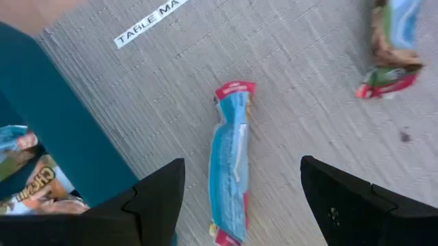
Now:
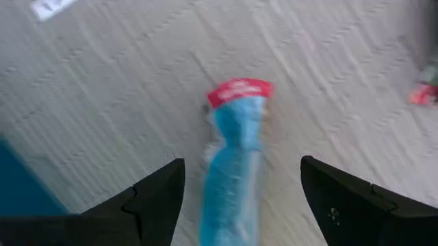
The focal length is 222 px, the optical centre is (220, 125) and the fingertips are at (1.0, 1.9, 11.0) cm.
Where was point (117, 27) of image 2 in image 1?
[161, 50]
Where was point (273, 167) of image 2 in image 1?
[259, 139]
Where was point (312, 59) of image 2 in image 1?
[285, 68]
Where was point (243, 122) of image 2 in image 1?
[236, 107]
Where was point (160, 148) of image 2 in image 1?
[186, 126]
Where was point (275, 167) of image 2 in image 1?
[261, 139]
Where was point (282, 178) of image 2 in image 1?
[266, 147]
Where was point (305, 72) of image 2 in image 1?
[281, 76]
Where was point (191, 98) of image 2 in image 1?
[206, 93]
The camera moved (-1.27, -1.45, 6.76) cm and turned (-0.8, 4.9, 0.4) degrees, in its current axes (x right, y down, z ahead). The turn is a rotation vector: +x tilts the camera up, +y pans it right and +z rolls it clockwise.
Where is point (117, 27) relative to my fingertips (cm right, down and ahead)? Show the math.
Same point in image 1: (161, 50)
Lens distortion: small
Without the rotation = (161, 50) rotated by (0.8, -4.9, -0.4) degrees = (139, 45)
Disparity in x = 139 − 117 = 22 px
Pixels from centre = 139 − 220 = -81 px
Depth = (focal length × move right − pixels from centre × move ahead) / disparity = (222 × (-1.27) − (-81) × 6.76) / 22 = (-281.94 − (-547.56)) / 22 = 265.62 / 22 = 12.1 cm
Right of the camera = (x − centre x) × depth / focal length = (117 − 220) × 12.1 / 222 = -5.6 cm
Down from the camera = (y − centre y) × depth / focal length = (27 − 125) × 12.1 / 222 = -5.3 cm
From the fingertips = (right, down, depth) − fingertips = (-5.6, -5.3, 12.1) − (1.0, 1.9, 11.0) = (-6.6, -7.2, 1.1) cm
Is that point where the fingertips would close? no
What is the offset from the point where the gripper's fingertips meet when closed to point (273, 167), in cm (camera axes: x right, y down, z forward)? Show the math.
Same point in image 1: (259, 139)
Lens distortion: small
Without the rotation = (259, 139) rotated by (0.8, -4.9, -0.4) degrees = (240, 136)
Disparity in x = 240 − 273 = -33 px
Pixels from centre = 240 − 220 = 20 px
Depth = (focal length × move right − pixels from centre × move ahead) / disparity = (222 × (-1.27) − 20 × 6.76) / (-33) = (-281.94 − 135.2) / (-33) = -417.14 / (-33) = 12.6 cm
Right of the camera = (x − centre x) × depth / focal length = (273 − 220) × 12.6 / 222 = 3.0 cm
Down from the camera = (y − centre y) × depth / focal length = (167 − 125) × 12.6 / 222 = 2.4 cm
From the fingertips = (right, down, depth) − fingertips = (3.0, 2.4, 12.6) − (1.0, 1.9, 11.0) = (2.0, 0.5, 1.6) cm
Is that point where the fingertips would close? maybe
